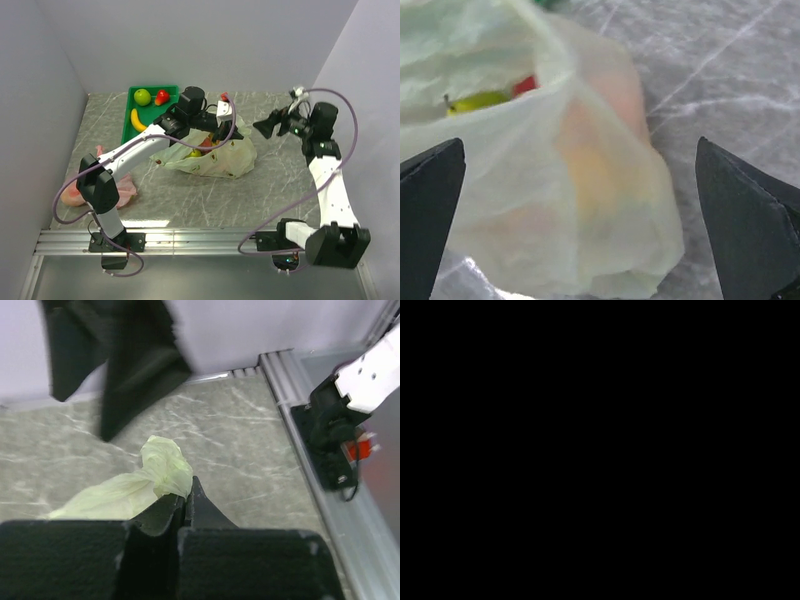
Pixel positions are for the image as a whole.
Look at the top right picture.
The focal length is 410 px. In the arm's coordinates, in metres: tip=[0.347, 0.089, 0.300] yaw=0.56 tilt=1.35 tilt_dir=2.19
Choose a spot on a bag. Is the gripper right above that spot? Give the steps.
Bag: pixel (563, 194)
Where the gripper would land: (652, 230)
Error right in the image ~ -0.044 m
Error up in the image ~ 0.011 m
Image right, in the arm's axes = (cos(yaw), sin(yaw)) = (cos(0.56), sin(0.56)) = (0.847, 0.531)
Image up, in the arm's axes = (-sin(yaw), cos(yaw)) = (-0.531, 0.847)
Move = error right * image right + error up * image up = -0.044 * (0.847, 0.531) + 0.011 * (-0.531, 0.847) = (-0.043, -0.014) m
Goal = tip + move = (0.347, 0.089) + (-0.043, -0.014) = (0.304, 0.075) m
Distance to move = sqrt((-0.043)**2 + (-0.014)**2) = 0.045 m
Lined up (within 0.02 m)? 0.045 >= 0.02, so no
